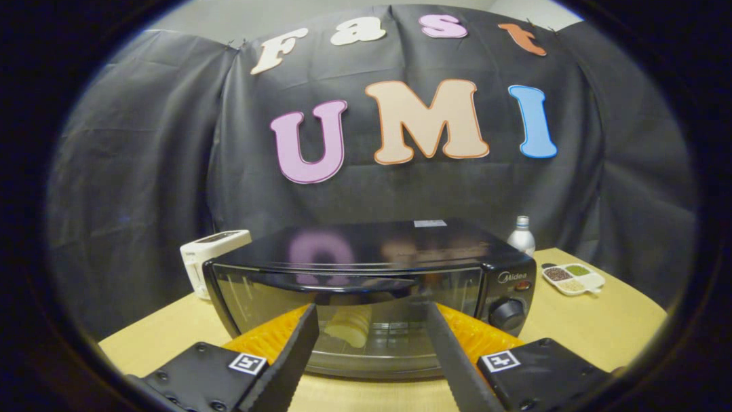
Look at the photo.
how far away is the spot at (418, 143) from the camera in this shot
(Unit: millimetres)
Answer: The camera is 610 millimetres from the spot at (418, 143).
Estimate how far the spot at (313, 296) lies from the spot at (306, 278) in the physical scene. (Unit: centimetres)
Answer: ~1.8 centimetres
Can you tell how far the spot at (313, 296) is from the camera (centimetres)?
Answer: 14.4 centimetres, roughly.
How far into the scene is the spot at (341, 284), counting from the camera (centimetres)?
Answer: That's 14.5 centimetres.
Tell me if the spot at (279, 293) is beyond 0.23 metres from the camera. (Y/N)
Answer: N.
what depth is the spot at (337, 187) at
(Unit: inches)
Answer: The spot at (337, 187) sits about 27.1 inches away.
